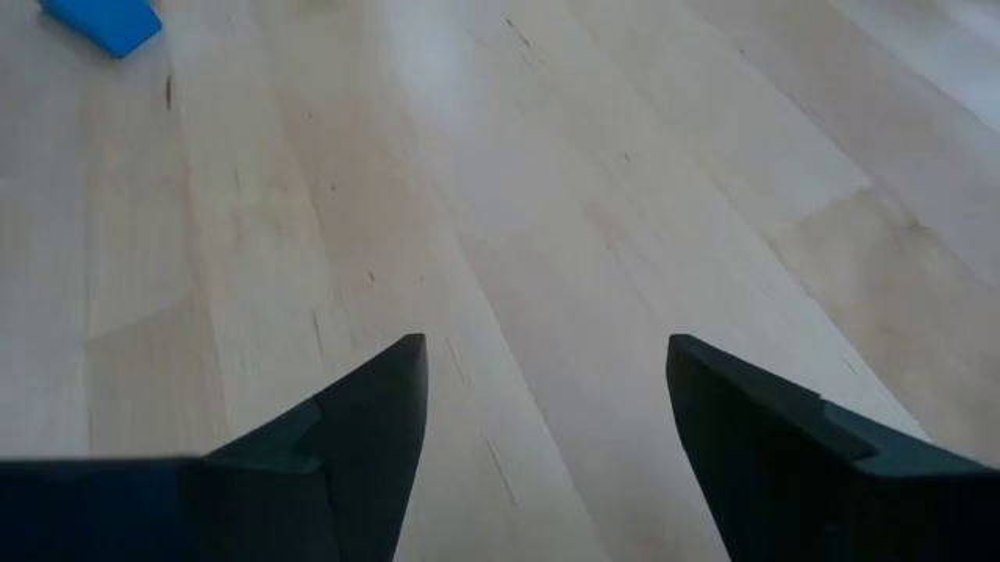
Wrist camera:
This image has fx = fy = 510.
| TCP to the blue block along tool axis | 18.7 cm |
| shift to point the jaws at the blue block | 21.0 cm to the left, 8.5 cm up |
